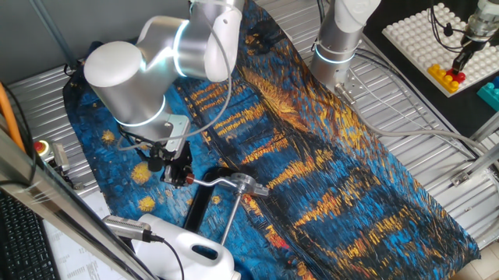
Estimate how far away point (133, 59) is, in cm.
55.9
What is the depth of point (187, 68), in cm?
63.0
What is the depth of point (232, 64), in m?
0.652
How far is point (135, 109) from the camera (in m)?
0.616
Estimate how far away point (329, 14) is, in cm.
100.0
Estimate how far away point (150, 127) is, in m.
0.673
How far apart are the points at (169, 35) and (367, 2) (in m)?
0.558
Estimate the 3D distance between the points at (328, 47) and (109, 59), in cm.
71.3
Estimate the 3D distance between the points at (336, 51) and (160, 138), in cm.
62.2
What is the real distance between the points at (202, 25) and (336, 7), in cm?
46.9
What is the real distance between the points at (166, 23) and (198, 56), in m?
0.090
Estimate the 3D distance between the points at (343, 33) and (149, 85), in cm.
62.0
